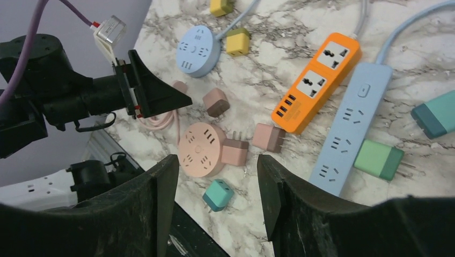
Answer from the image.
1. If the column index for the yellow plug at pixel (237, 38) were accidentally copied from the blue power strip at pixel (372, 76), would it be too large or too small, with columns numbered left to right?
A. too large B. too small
A
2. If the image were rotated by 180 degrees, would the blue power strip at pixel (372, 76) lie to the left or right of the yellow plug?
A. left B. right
A
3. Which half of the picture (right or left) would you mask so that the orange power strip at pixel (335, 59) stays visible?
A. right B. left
B
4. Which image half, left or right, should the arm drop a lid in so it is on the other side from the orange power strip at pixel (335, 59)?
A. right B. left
B
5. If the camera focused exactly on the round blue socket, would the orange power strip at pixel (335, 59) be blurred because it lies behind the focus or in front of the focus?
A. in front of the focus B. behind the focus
A
